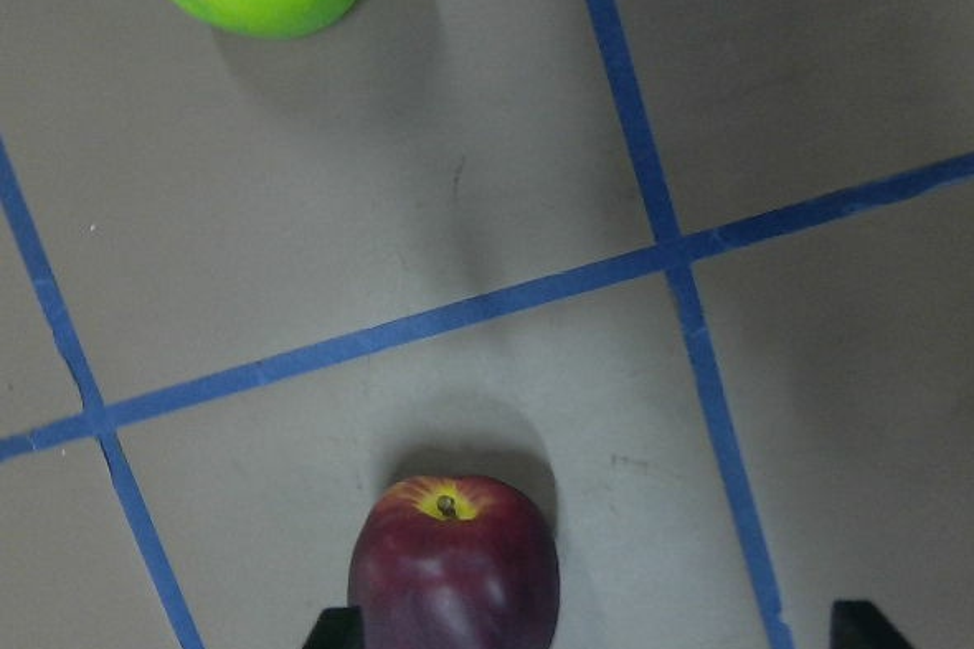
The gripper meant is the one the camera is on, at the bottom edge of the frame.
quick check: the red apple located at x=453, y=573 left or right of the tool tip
Left.
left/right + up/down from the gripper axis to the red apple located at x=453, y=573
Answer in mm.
Left: 38 mm, then down: 23 mm.
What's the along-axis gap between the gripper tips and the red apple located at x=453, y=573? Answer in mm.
78 mm.
